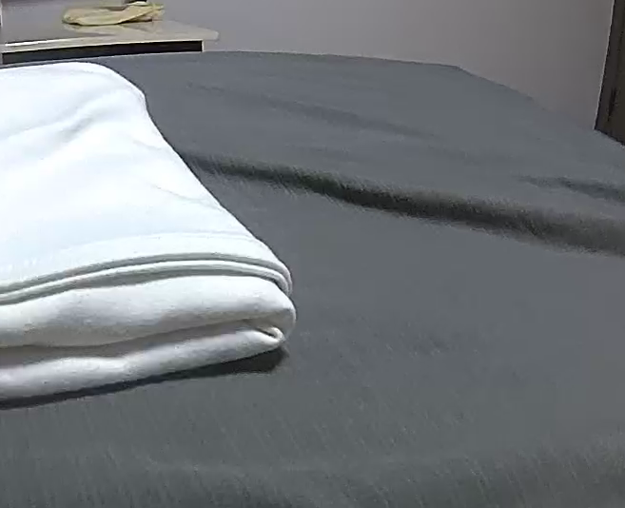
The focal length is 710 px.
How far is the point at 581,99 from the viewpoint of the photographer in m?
2.72

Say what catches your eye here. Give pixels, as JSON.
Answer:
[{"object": "dark grey bed sheet", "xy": [526, 338]}]

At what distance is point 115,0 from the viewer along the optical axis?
1665 mm

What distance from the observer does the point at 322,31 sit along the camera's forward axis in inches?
80.36

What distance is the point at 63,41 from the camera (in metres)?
1.26
